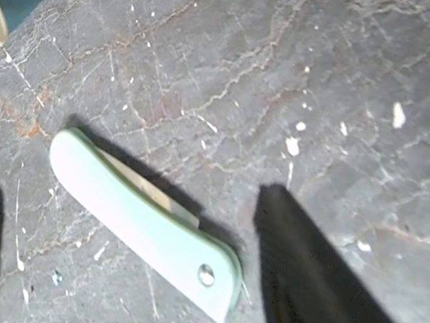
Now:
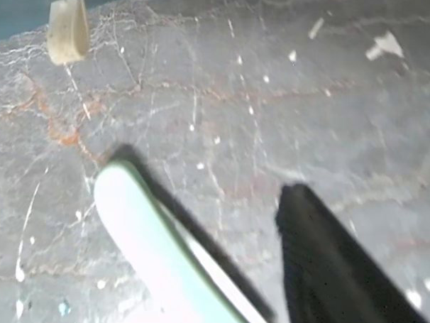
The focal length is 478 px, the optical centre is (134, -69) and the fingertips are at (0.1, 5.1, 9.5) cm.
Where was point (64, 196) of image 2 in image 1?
[39, 181]
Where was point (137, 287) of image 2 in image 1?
[103, 233]
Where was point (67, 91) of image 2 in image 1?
[24, 92]
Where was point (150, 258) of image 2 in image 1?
[100, 198]
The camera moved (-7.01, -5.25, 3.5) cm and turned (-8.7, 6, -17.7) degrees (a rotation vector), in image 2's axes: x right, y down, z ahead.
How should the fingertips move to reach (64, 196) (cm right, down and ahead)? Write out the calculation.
Match in image 1: (39, 181)
Lens distortion: small
Corrected for the turn = (39, 181) rotated by (8.7, -6, 17.7) degrees = (-66, 56)
Parallax in y = 56 - 196 = -140 px
Pixels from centre = 56 - (-69) = 125 px
Depth = (focal length * move down - pixels from centre * move ahead) / parallax = (478 * (-5.25) - 125 * 3.5) / (-140) = (-2509.5 - 437.5) / (-140) = -2947 / (-140) = 21.1 cm
Right of the camera ~ -3.1 cm
Down from the camera ~ 10.9 cm
From the fingertips = (right, down, depth) - fingertips = (-3.1, 10.9, 21.1) - (0.1, 5.1, 9.5) = (-3.2, 5.8, 11.6) cm
Would closing now pinch that exact spot? no
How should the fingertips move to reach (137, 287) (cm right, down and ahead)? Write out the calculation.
Match in image 1: (103, 233)
Lens distortion: small
Corrected for the turn = (103, 233) rotated by (8.7, -6, 17.7) degrees = (-18, 117)
Parallax in y = 117 - 287 = -170 px
Pixels from centre = 117 - (-69) = 186 px
Depth = (focal length * move down - pixels from centre * move ahead) / parallax = (478 * (-5.25) - 186 * 3.5) / (-170) = (-2509.5 - 651) / (-170) = -3160.5 / (-170) = 18.6 cm
Right of the camera ~ 0.1 cm
Down from the camera ~ 12.9 cm
From the fingertips = (right, down, depth) - fingertips = (0.1, 12.9, 18.6) - (0.1, 5.1, 9.5) = (0.0, 7.8, 9.1) cm
Would closing now pinch that exact spot? no
